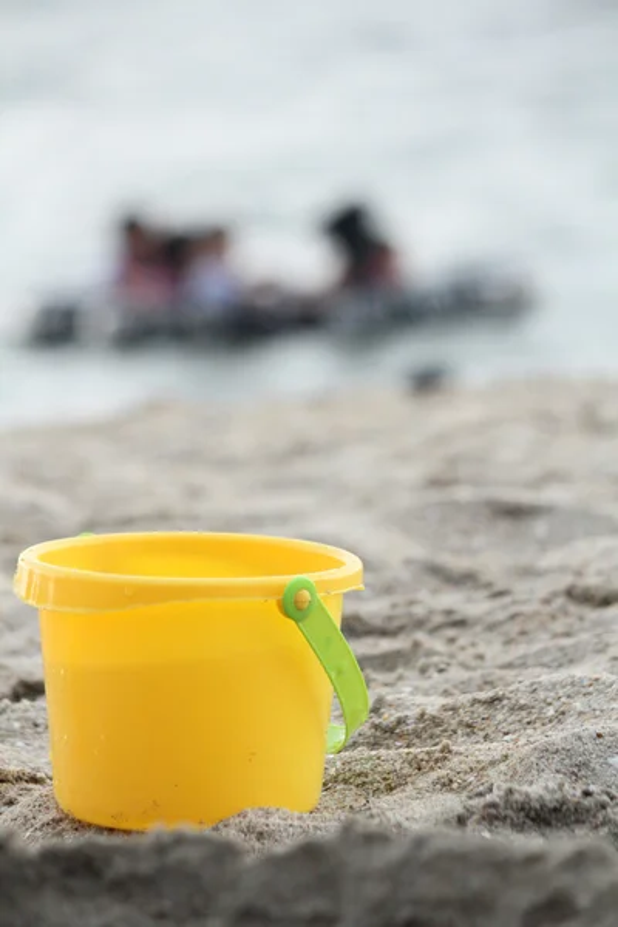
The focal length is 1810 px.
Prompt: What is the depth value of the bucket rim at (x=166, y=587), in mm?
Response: I'd estimate 866mm.

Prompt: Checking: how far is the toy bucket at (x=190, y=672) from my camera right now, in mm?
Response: Its depth is about 877mm.

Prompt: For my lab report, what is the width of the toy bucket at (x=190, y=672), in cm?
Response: Approximately 15cm.

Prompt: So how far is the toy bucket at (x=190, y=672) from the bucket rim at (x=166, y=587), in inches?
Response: Around 2in, point to point.

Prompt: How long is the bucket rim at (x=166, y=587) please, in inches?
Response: It's about 7in long.

